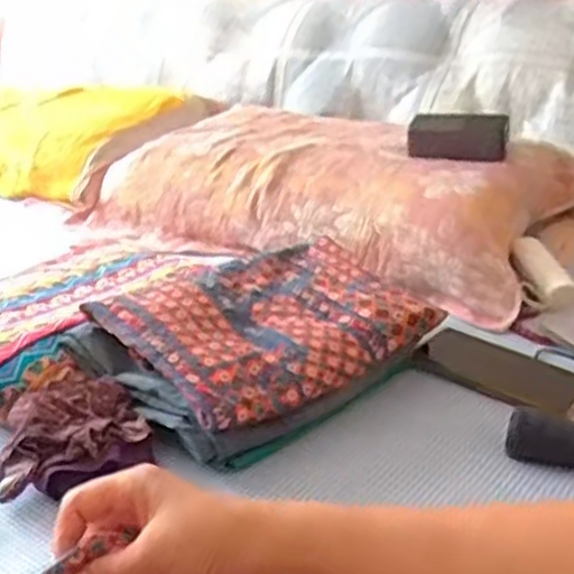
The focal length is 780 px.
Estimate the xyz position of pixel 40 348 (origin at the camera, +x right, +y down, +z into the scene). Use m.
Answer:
(-0.236, 0.058, 0.733)

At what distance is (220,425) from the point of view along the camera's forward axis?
628mm

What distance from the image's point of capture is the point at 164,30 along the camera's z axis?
5.229 ft

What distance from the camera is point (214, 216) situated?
43.77 inches

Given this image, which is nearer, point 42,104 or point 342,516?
point 342,516

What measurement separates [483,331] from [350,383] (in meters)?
0.237

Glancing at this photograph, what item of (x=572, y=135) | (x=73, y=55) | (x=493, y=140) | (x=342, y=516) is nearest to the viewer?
(x=342, y=516)

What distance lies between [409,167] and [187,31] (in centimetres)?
72.4

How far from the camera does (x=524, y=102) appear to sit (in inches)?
49.60

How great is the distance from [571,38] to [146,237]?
2.259ft

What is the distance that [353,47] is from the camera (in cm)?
139.6

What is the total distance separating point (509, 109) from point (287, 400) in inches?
31.62

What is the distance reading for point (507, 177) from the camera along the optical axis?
1.053 metres

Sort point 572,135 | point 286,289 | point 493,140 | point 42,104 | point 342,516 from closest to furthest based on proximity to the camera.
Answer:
point 342,516, point 286,289, point 493,140, point 572,135, point 42,104

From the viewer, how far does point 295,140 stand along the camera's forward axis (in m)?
1.206

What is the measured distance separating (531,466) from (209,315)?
0.323 m

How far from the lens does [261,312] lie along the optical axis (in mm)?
771

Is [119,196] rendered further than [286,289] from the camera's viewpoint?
Yes

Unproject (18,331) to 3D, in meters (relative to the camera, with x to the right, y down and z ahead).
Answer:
(-0.265, 0.043, 0.754)

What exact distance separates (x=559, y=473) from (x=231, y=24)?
1196 millimetres

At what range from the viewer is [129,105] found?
1394mm

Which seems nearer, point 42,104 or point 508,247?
point 508,247

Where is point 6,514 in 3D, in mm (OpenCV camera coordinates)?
(-224, 181, 601)
